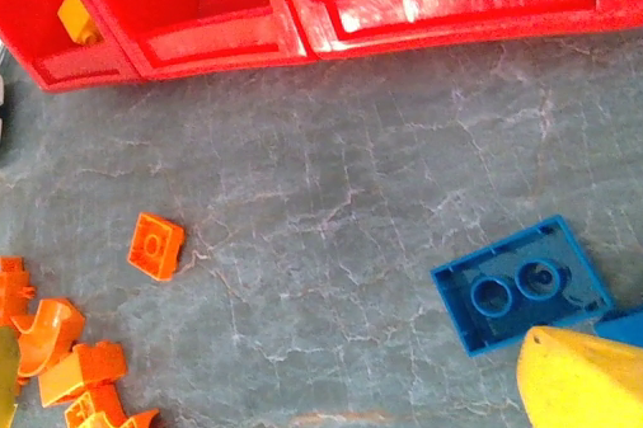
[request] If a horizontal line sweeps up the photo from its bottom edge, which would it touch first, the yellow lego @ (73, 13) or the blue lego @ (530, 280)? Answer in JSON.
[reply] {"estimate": "the blue lego"}
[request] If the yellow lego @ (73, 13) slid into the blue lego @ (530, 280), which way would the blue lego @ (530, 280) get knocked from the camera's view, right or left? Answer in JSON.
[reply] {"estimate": "right"}
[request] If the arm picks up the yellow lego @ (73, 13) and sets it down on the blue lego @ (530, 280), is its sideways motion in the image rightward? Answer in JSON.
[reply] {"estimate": "yes"}
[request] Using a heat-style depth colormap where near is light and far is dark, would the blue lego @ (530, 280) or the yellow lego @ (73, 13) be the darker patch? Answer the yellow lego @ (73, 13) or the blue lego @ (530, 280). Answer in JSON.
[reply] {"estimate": "the yellow lego"}
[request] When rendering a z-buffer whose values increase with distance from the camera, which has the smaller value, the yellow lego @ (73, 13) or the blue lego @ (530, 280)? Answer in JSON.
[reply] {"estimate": "the blue lego"}
